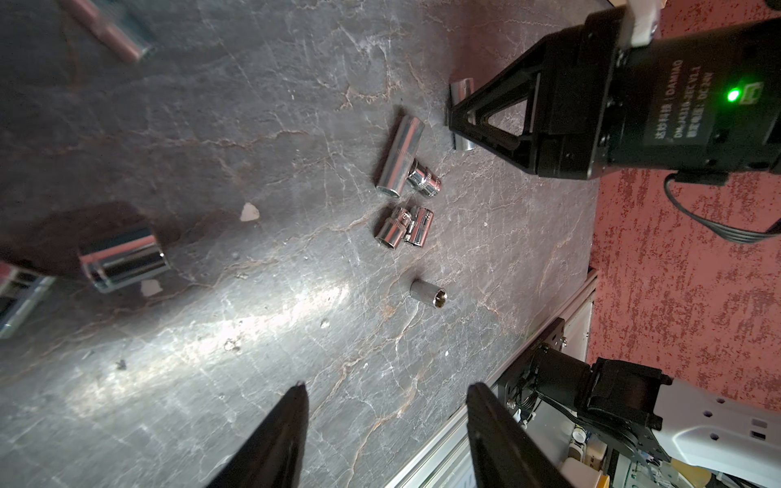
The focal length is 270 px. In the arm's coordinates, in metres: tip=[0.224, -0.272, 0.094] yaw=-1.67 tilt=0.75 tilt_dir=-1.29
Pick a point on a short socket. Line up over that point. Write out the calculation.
Short socket: at (394, 229)
Going straight down, the gripper lands at: (291, 312)
Offset right in the picture ≈ 0.066 m
Offset up in the picture ≈ 0.039 m
Picture right, in the arm's axes = (cos(yaw), sin(yaw)) = (cos(-1.67), sin(-1.67)) = (-0.099, -0.995)
Picture up, in the arm's axes = (-sin(yaw), cos(yaw)) = (0.995, -0.099)
Move = offset right × picture right + offset up × picture up = 0.066 × (-0.099, -0.995) + 0.039 × (0.995, -0.099) = (0.032, -0.070) m
New position = tip + move = (0.224, -0.272) + (0.032, -0.070) = (0.256, -0.342) m
Distance to move = √(0.032² + (-0.070)²) = 0.077 m
Lined up before moving (within 0.02 m)? 0.077 ≥ 0.02, so no
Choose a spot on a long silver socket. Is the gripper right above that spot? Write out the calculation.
Long silver socket: at (400, 160)
Going straight down, the gripper lands at: (291, 312)
Offset right in the picture ≈ 0.070 m
Offset up in the picture ≈ 0.080 m
Picture right, in the arm's axes = (cos(yaw), sin(yaw)) = (cos(-1.67), sin(-1.67)) = (-0.099, -0.995)
Picture up, in the arm's axes = (-sin(yaw), cos(yaw)) = (0.995, -0.099)
Move = offset right × picture right + offset up × picture up = 0.070 × (-0.099, -0.995) + 0.080 × (0.995, -0.099) = (0.073, -0.078) m
New position = tip + move = (0.224, -0.272) + (0.073, -0.078) = (0.297, -0.350) m
Distance to move = √(0.073² + (-0.078)²) = 0.107 m
Lined up (within 0.02 m)? 0.107 ≥ 0.02, so no
